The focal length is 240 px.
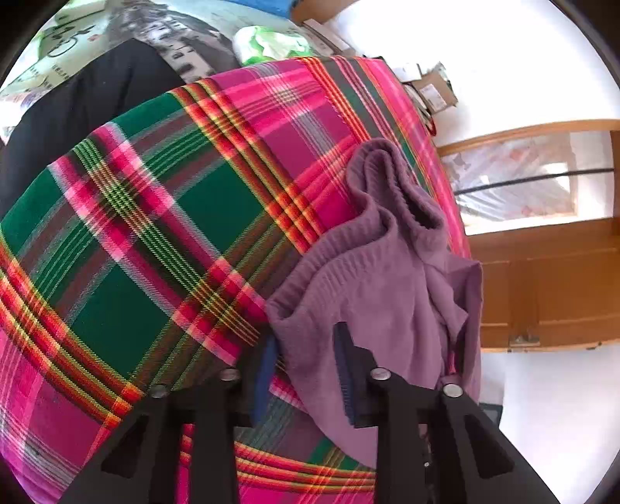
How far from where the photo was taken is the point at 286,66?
172mm

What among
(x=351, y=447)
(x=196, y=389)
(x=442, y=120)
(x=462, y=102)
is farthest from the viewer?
(x=442, y=120)

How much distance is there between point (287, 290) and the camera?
15.6cm

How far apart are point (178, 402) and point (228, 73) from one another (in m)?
0.213

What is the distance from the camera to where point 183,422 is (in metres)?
0.075

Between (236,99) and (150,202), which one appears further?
(236,99)

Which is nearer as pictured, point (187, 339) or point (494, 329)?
point (187, 339)

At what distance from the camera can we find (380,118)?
0.284 meters

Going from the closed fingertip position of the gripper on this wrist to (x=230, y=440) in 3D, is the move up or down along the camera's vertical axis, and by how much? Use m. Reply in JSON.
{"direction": "down", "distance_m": 0.023}

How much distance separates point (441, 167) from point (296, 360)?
1.865 ft

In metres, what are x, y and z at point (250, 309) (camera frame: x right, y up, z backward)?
(-0.036, -0.026, -0.141)

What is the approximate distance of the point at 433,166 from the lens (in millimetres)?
438

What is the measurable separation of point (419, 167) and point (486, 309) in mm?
1307

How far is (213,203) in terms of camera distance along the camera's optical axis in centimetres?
12.8

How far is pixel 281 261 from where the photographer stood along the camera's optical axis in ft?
0.520

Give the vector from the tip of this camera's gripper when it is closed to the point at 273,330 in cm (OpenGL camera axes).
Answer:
(-2.1, -0.4, -0.6)

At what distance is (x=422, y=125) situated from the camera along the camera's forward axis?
17.11 inches

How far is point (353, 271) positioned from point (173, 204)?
0.436ft

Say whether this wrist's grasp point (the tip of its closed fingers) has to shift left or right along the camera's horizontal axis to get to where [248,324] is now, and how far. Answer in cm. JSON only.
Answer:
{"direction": "left", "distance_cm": 3.6}

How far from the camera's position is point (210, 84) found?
123 mm

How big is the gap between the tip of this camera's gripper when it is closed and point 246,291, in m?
0.043

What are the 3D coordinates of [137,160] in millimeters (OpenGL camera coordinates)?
(-94, 57, -96)

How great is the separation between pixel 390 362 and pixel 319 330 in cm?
10.6

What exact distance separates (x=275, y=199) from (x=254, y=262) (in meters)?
0.046

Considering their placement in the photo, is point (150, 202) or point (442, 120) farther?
point (442, 120)

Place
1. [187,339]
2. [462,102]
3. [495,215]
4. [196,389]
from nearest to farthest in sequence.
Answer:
[196,389] < [187,339] < [462,102] < [495,215]

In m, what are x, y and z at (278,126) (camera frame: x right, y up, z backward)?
(-0.024, 0.107, -0.162)
